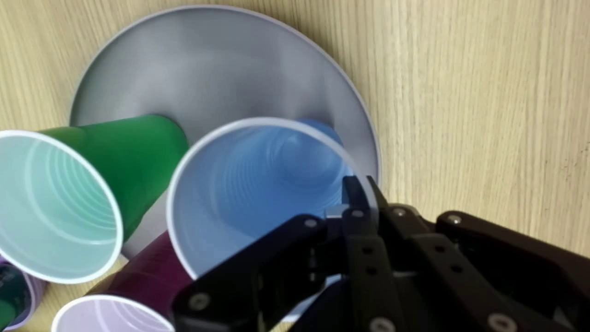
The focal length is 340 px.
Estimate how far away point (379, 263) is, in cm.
8.8
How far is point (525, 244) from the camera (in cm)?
10.5
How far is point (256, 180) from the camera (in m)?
0.232
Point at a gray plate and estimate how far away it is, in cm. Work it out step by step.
Location: (209, 66)
Opposite edges: (96, 56), (362, 103)
Apparent span = sqrt((362 - 96)^2 + (103 - 56)^2) = 270 px
Physical span ≈ 20.7 cm
Distance = focal length * physical span / apparent span = 340 * 20.7 / 270 = 26.1 cm
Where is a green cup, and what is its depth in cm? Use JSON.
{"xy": [56, 188], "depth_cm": 22.7}
